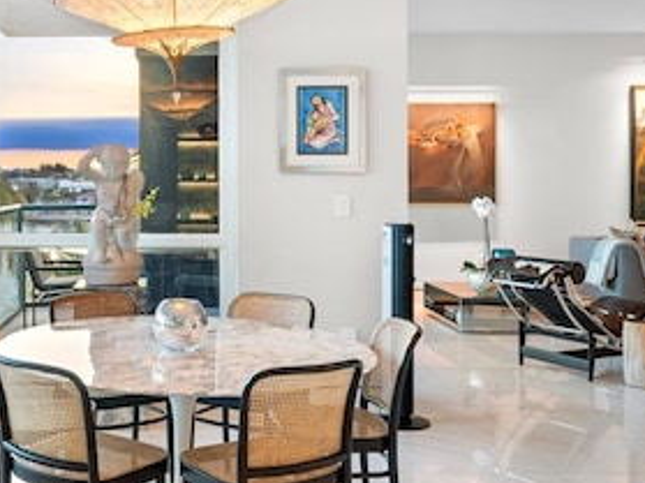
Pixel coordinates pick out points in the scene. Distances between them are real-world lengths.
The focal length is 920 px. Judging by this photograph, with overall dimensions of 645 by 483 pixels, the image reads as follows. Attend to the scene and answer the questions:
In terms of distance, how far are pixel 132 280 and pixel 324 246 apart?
115 cm

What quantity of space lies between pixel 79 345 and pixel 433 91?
21.9 feet

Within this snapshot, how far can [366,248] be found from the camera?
17.3 ft

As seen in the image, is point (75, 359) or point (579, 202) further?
point (579, 202)

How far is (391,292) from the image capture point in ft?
16.1

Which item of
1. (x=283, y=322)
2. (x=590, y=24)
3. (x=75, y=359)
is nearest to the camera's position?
(x=75, y=359)

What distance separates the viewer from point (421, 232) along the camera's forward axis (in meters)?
9.54

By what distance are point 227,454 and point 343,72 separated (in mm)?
2790

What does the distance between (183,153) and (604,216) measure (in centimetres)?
560

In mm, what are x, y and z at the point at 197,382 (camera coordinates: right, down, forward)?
(-372, 416, 2757)

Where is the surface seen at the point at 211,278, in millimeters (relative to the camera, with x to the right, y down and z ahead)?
(-637, 212, 5298)

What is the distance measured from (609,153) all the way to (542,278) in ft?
11.8

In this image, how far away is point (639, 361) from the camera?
620cm

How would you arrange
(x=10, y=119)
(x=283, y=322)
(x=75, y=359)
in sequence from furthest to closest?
(x=10, y=119), (x=283, y=322), (x=75, y=359)

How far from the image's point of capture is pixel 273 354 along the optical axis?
3147mm

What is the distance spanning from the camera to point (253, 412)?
8.61 ft

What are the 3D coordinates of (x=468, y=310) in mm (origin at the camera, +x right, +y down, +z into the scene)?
(1178, 561, 8117)

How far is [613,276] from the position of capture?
7960 millimetres

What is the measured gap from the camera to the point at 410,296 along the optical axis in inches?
191

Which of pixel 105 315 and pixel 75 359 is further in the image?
pixel 105 315

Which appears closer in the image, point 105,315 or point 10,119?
point 105,315

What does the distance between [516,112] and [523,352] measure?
341 centimetres

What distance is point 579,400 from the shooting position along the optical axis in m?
5.84
